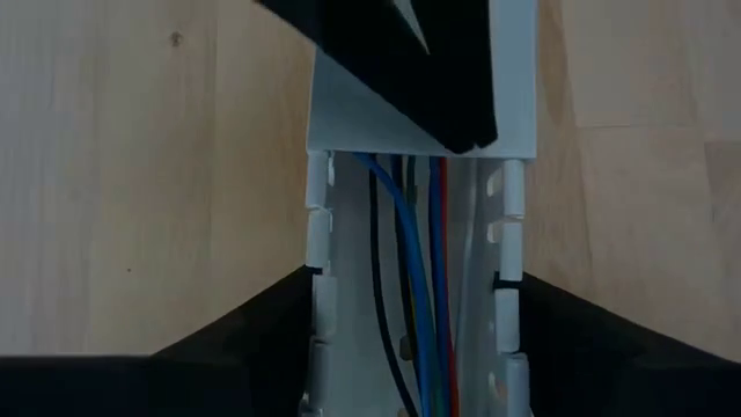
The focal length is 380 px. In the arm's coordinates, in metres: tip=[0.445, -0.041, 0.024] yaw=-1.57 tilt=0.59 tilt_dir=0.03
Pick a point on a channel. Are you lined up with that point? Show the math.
Channel: pixel (318, 232)
Going straight down, the gripper lands at: (408, 277)
Error right in the image: about -0.023 m
Error up in the image: about 0.010 m
Image right, in the arm's axes = (cos(yaw), sin(yaw)) = (cos(-1.57), sin(-1.57)) = (0.001, -1.000)
Image up, in the arm's axes = (-sin(yaw), cos(yaw)) = (1.000, 0.001)
Move = error right * image right + error up * image up = -0.023 * (0.001, -1.000) + 0.010 * (1.000, 0.001) = (0.010, 0.023) m
Target = tip + move = (0.445, -0.041) + (0.010, 0.023) = (0.455, -0.018) m
Length of the move = sqrt(0.010^2 + 0.023^2) = 0.025 m
Lined up (within 0.02 m)? 0.025 >= 0.02, so no
